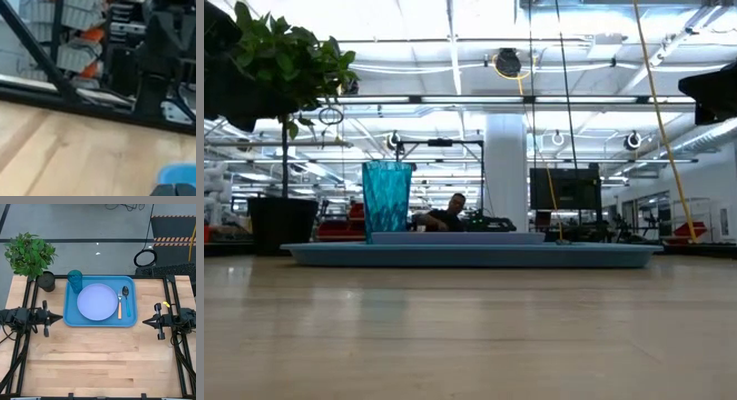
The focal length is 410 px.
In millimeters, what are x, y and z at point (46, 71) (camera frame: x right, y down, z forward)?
(-88, -45, 731)

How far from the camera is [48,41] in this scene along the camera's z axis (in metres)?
2.580

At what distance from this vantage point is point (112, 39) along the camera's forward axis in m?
0.592

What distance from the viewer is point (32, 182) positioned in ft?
1.577

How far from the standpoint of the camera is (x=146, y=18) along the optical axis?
56.8 cm

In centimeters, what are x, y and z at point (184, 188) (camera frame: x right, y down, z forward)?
(2.1, 2.3, 9.9)

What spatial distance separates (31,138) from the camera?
604mm

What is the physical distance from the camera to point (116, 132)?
2.224 ft

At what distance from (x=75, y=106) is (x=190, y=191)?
0.648m

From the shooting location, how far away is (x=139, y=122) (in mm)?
730

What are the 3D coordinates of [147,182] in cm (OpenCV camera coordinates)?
(6.4, 11.0, 52.0)

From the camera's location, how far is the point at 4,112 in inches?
27.35

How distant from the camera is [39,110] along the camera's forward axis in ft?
2.386
